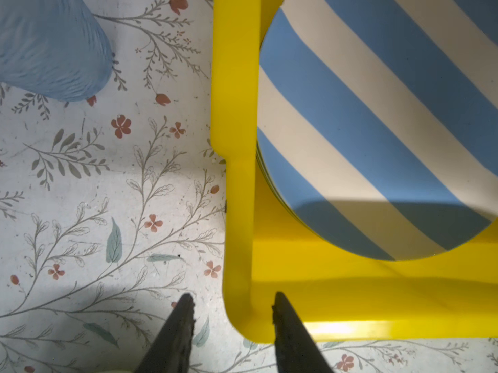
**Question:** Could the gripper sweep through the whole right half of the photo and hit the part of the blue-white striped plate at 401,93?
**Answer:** Yes

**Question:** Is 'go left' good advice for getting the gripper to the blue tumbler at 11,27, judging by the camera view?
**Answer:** Yes

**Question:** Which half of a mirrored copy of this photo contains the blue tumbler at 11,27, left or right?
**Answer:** Right

